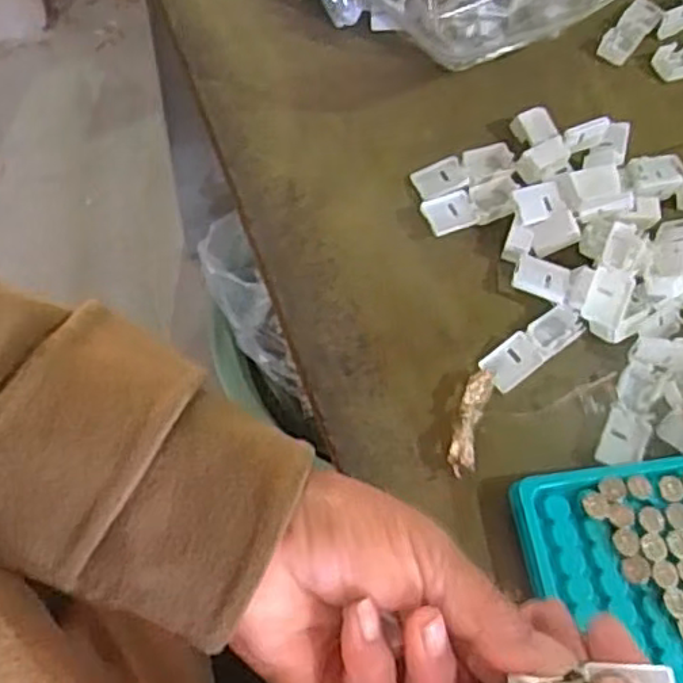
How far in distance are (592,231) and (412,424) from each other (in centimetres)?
14.1

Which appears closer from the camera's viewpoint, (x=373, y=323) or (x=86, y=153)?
(x=373, y=323)

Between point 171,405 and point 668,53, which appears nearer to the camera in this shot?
point 171,405

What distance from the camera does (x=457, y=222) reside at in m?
0.401

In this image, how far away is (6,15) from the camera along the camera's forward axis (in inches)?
46.32

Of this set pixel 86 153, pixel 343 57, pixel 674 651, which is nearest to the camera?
pixel 674 651

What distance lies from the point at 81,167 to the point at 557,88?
3.144ft

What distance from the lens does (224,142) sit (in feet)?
1.365

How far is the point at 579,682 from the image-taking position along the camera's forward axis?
254mm

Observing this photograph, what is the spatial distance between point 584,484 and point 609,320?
0.080 metres

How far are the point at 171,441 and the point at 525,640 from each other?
129 millimetres

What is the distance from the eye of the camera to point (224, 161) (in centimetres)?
41.1

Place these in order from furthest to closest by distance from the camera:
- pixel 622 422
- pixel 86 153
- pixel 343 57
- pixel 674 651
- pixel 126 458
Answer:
pixel 86 153 > pixel 343 57 > pixel 622 422 > pixel 674 651 > pixel 126 458

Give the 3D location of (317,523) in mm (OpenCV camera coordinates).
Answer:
(-8, 59, 257)

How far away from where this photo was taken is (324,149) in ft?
1.363

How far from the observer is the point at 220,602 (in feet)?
0.819

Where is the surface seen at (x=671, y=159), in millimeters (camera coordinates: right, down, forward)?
(182, -101, 435)

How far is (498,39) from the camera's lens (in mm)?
383

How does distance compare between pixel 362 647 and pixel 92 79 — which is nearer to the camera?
pixel 362 647

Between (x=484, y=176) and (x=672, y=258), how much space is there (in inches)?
4.02

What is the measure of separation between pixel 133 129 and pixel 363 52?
2.862ft

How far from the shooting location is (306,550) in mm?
253

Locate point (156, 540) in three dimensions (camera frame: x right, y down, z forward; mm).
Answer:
(-59, 63, 253)
